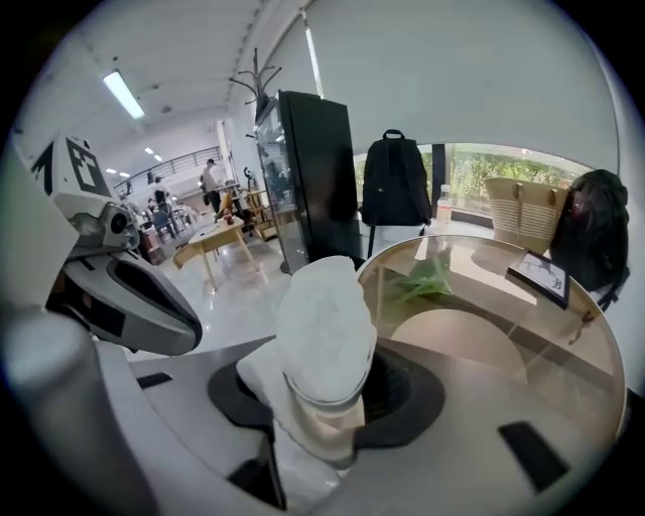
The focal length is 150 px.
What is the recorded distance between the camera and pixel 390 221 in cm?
75.9

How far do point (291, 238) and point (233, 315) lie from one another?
0.67 metres

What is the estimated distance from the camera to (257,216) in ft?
8.87

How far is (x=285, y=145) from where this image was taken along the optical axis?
0.57m

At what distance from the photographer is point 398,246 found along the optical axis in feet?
1.29

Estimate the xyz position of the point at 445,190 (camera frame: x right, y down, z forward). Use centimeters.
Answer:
(58.2, -33.5, 58.7)

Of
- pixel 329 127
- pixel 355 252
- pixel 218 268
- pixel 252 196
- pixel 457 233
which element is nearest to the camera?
pixel 457 233

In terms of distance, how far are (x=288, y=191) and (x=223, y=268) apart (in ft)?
4.80

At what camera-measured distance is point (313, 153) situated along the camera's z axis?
0.64 m

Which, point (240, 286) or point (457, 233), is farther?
point (240, 286)

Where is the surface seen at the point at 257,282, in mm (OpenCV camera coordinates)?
(-586, 194, 1255)

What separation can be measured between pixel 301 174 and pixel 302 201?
0.399ft

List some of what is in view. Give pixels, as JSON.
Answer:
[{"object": "black bag", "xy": [594, 218]}, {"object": "framed tablet", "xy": [540, 274]}, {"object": "basket", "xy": [514, 207]}]

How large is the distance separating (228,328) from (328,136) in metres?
1.25

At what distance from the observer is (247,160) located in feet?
8.50

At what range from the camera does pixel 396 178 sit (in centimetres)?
69.8

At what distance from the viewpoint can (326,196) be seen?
0.76 meters

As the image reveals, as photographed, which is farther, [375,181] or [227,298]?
[227,298]
